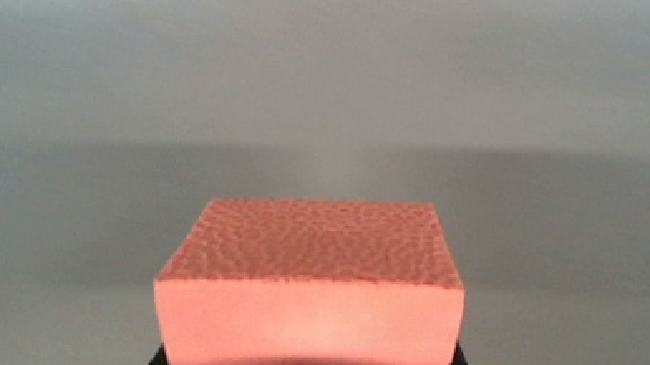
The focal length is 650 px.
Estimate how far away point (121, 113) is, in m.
0.29
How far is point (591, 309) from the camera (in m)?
0.30
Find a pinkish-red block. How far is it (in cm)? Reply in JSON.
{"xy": [309, 312], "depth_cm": 12.0}
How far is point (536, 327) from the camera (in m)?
0.30
